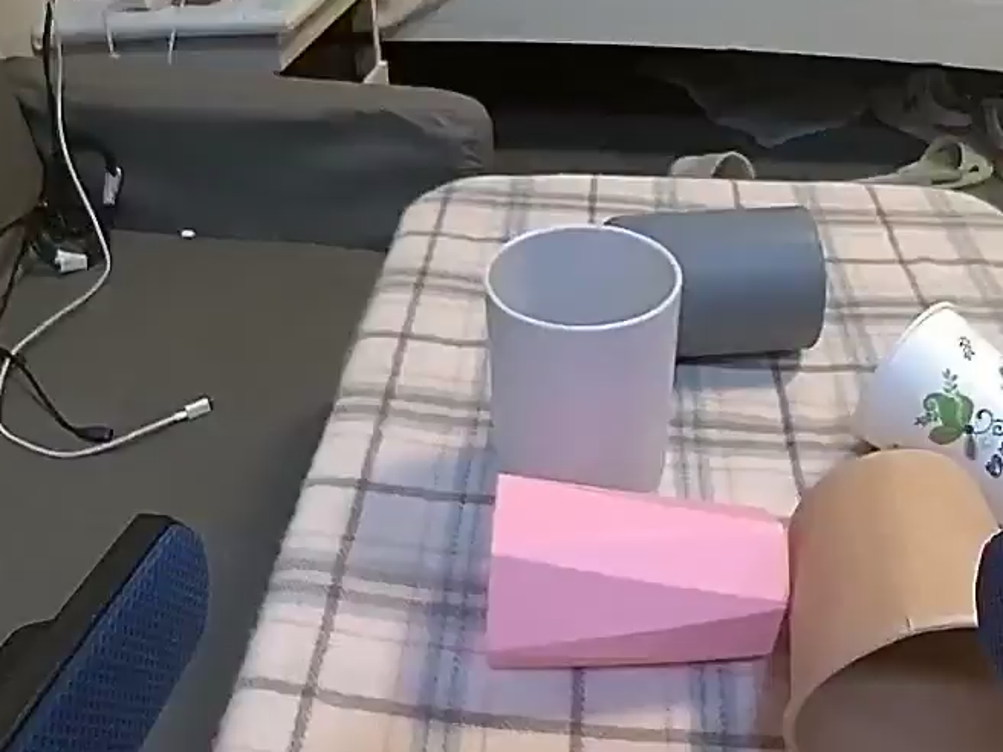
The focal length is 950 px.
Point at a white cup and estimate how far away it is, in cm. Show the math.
Position in the image: (586, 410)
Edges: (490, 347), (674, 362)
Size in pixels = √((674 - 490)² + (362 - 347)²) = 185 px
Physical size ≈ 6.5 cm
Depth = focal length · physical size / size in pixels = 950 · 6.5 / 185 = 33.4 cm
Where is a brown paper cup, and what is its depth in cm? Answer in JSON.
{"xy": [892, 693], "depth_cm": 28.8}
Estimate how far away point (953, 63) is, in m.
1.546
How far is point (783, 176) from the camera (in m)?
1.693
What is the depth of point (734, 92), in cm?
192.9
